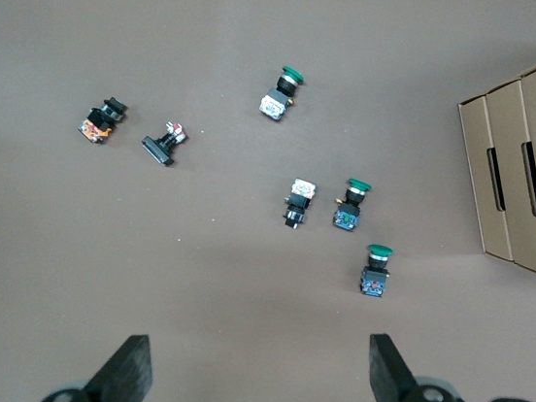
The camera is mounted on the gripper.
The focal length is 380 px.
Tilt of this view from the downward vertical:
7°
